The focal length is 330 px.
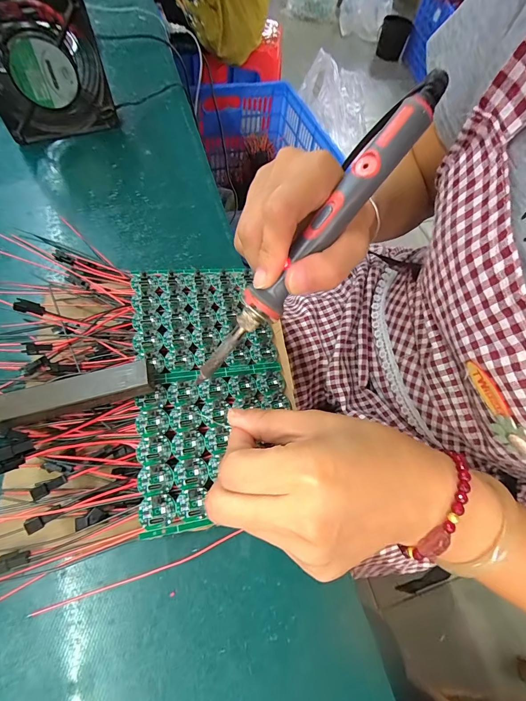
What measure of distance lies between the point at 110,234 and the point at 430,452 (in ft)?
1.11

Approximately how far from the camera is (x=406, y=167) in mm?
356

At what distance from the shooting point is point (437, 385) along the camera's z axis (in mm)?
304

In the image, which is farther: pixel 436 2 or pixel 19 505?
pixel 436 2

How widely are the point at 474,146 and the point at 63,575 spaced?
37.3cm

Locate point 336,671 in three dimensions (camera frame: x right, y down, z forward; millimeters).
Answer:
(42, 182, 189)

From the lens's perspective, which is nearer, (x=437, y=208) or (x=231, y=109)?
(x=437, y=208)

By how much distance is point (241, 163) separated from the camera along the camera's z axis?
4.369 feet

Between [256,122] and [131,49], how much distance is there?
841mm

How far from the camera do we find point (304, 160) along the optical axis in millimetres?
187

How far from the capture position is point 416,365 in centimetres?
34.3

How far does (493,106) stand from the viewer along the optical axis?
0.634ft

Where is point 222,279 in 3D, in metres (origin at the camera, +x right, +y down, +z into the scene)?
(-0.036, -0.063, 0.296)

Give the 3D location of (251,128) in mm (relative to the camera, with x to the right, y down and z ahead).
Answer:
(-44, -836, 1256)

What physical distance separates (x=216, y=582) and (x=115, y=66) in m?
0.66

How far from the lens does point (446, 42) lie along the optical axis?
0.28 metres

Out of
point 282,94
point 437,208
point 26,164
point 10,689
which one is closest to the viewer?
point 10,689

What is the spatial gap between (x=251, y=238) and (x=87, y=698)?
265mm

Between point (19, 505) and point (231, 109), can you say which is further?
point (231, 109)

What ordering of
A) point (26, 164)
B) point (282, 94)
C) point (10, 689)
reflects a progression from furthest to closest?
point (282, 94)
point (26, 164)
point (10, 689)

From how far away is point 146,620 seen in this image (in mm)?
195

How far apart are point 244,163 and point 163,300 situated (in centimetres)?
125.6

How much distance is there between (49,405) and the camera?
21.4cm
